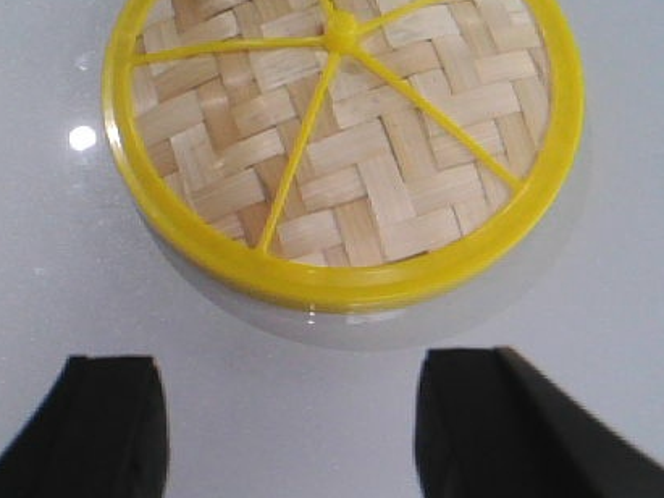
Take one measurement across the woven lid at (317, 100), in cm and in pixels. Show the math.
Actual size ≈ 21.5 cm
Opposite edges: (104, 100), (580, 100)
Apparent size = 580 - 104 = 476 px
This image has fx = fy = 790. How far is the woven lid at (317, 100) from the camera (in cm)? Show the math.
Depth = focal length × actual size / apparent size = 790 × 21.5 / 476 = 35.7 cm
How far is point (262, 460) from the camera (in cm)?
31.3
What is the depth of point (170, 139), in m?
0.350
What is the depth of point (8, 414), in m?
0.323
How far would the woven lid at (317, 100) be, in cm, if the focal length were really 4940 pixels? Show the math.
Depth = focal length × actual size / apparent size = 4940 × 21.5 / 476 = 223.1 cm
